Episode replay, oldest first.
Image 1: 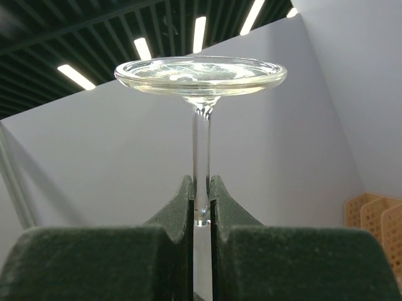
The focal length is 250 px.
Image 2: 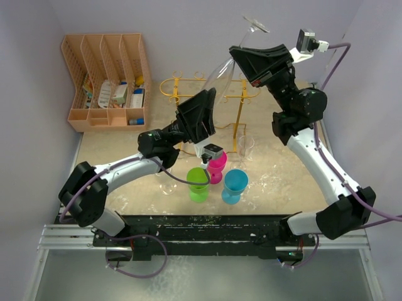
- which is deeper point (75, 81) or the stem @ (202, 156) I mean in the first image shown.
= point (75, 81)
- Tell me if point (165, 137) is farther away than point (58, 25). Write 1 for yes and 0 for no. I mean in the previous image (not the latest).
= 0
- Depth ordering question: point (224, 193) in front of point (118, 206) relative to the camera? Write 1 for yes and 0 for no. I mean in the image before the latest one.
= 1
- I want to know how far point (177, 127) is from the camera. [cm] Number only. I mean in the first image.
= 79.7
